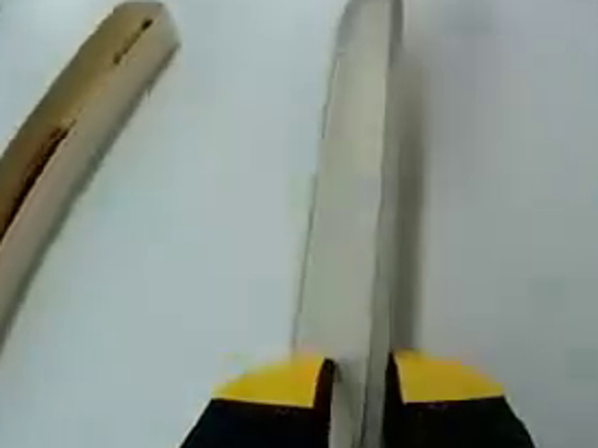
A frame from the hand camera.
**Question:** Range to point x=107, y=207? Measure in inches.
**Answer:** 8.3 in

**Question:** Point x=120, y=81 — depth? Measure in inches.
**Answer:** 8.9 in

**Question:** Do you think point x=44, y=349 or point x=144, y=418 is closer to the camera?
**Answer:** point x=144, y=418

